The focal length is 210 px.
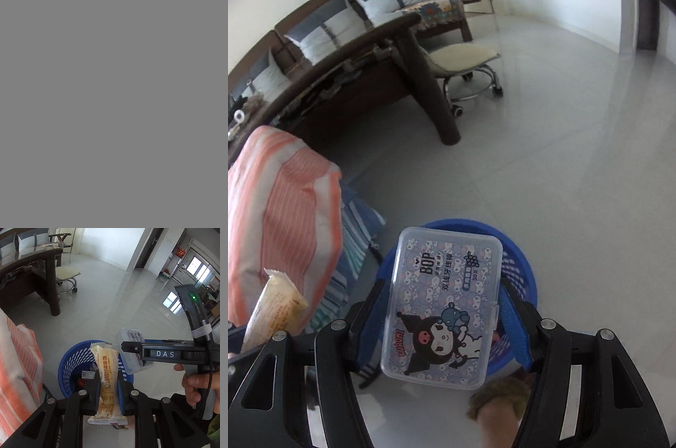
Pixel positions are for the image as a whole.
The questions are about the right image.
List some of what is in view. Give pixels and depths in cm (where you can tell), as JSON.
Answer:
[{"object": "clear plastic floss-pick box", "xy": [443, 304]}, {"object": "wrapper", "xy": [271, 307], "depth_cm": 9.0}]

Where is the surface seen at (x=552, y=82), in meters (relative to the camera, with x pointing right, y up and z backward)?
(0.488, 0.671, -0.766)

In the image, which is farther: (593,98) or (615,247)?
(593,98)

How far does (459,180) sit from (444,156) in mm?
123

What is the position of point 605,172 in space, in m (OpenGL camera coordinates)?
(0.502, 0.170, -0.547)

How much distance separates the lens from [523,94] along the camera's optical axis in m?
0.76

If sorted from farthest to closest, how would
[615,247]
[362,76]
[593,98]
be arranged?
1. [593,98]
2. [362,76]
3. [615,247]

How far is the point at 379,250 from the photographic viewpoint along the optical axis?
2.009ft

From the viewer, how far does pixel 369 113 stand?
2.453 ft

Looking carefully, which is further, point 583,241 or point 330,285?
point 583,241

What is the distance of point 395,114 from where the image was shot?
88.2cm

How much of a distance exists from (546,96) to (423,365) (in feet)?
3.25

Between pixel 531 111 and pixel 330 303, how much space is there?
88.0cm

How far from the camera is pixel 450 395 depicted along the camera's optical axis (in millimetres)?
418

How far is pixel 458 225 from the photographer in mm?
325

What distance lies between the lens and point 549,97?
729 mm

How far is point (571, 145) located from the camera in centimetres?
61.2

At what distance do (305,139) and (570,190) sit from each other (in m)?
1.00
